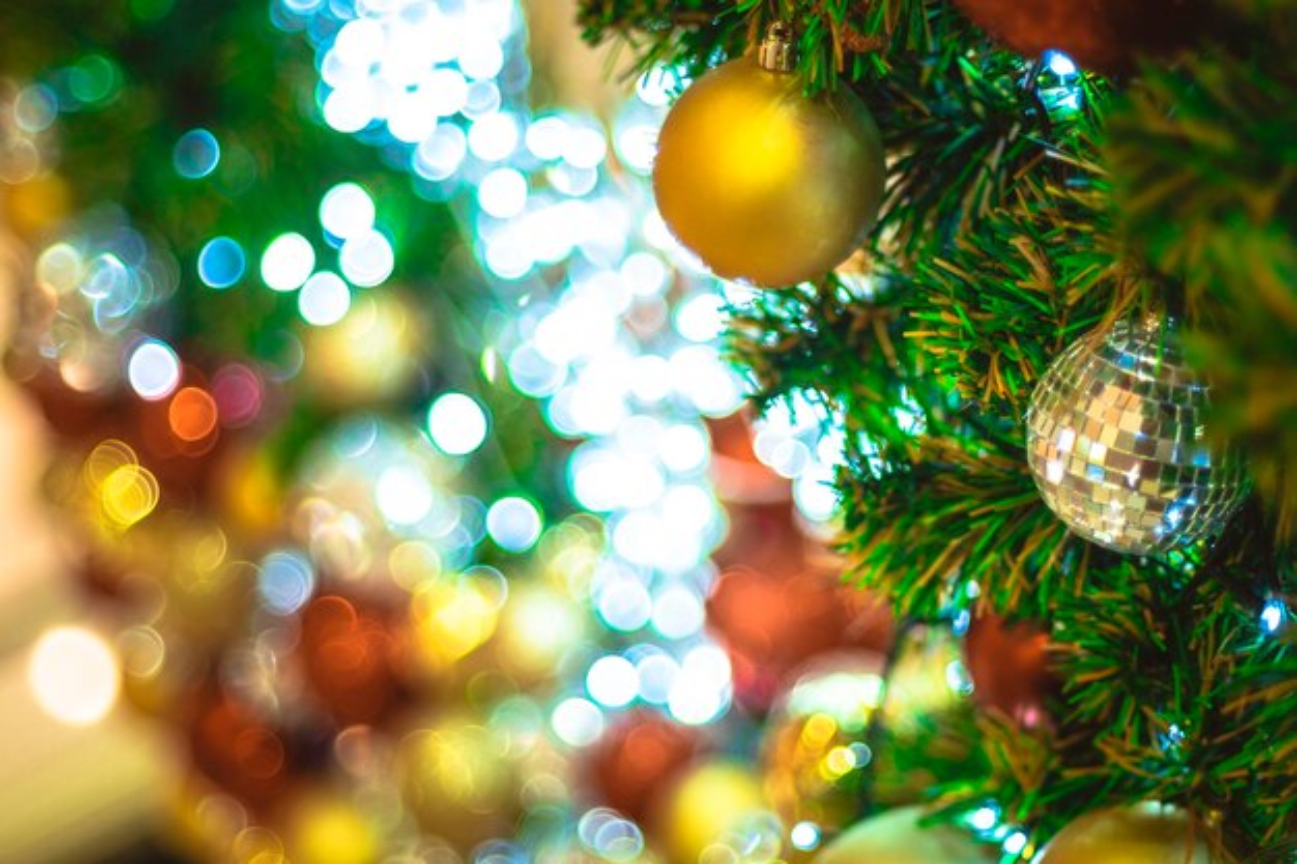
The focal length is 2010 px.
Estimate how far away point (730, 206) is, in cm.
53.4
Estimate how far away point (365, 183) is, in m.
0.91
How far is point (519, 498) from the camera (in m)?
0.96
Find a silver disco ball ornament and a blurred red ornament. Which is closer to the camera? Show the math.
Silver disco ball ornament: at (1130, 442), depth ≈ 50.5 cm
Blurred red ornament: at (788, 624), depth ≈ 97.4 cm
Comparison: 50.5 < 97.4
Answer: silver disco ball ornament
